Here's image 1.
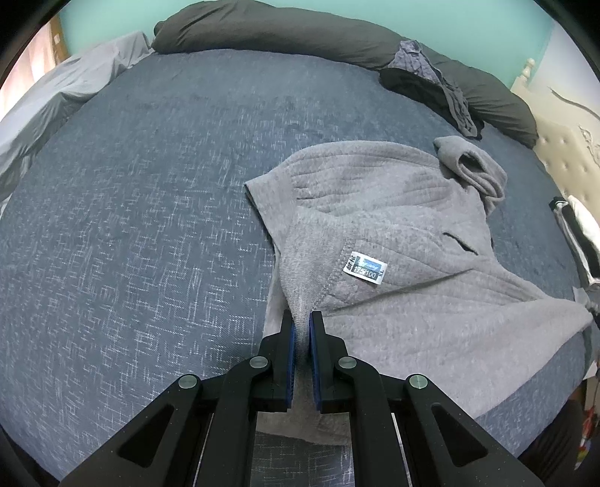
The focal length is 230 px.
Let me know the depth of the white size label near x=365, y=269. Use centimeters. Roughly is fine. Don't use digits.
sixteen centimetres
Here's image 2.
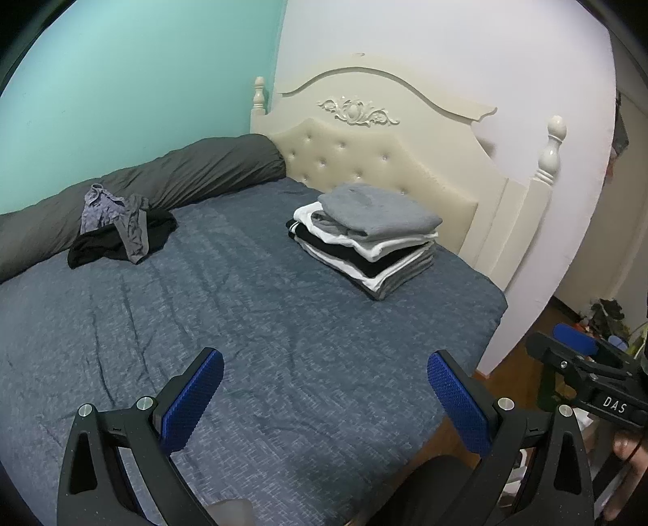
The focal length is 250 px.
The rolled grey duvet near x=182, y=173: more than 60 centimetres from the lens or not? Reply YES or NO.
YES
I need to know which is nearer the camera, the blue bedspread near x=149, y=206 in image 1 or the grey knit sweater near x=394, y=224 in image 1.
the grey knit sweater
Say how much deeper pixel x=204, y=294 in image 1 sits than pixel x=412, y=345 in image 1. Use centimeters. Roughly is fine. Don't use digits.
three centimetres
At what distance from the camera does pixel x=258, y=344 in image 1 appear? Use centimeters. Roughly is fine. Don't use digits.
seventeen centimetres
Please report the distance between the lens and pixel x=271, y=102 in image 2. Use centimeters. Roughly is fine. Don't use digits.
one hundred nineteen centimetres
